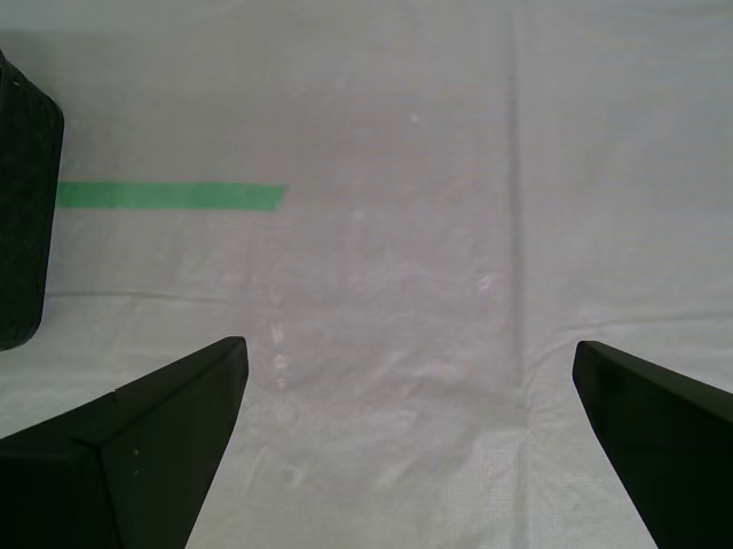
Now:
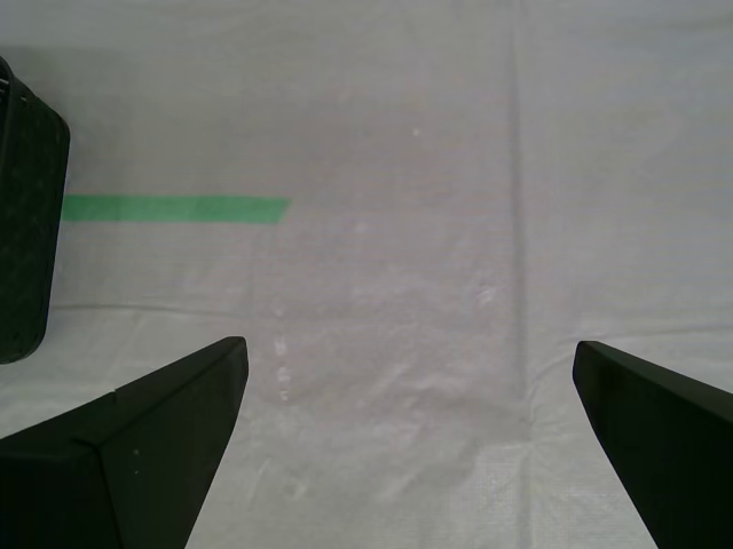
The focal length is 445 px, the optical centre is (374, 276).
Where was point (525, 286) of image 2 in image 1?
[522, 274]
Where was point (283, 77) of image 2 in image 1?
[280, 63]
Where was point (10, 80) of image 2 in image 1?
[3, 64]
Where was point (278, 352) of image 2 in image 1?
[276, 340]
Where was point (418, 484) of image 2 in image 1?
[415, 470]
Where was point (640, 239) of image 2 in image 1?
[638, 227]
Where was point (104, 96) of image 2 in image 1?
[99, 82]
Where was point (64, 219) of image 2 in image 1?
[59, 205]
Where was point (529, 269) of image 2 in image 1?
[527, 256]
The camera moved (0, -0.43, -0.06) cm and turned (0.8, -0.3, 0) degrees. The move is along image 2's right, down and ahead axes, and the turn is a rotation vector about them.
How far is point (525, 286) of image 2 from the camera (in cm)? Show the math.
In image 1: (522, 274)
Lens distortion: small
Corrected for the turn = (522, 274) rotated by (-0.8, 0.3, 0) degrees = (525, 280)
Disparity in y = 280 - 286 = -6 px, too small to triangulate
Depth by eye ~ 30.6 cm
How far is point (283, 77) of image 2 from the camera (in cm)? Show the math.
In image 1: (280, 63)
Lens distortion: small
Corrected for the turn = (280, 63) rotated by (-0.8, 0.3, 0) degrees = (283, 71)
Disparity in y = 71 - 77 = -6 px, too small to triangulate
Depth by eye ~ 32.3 cm
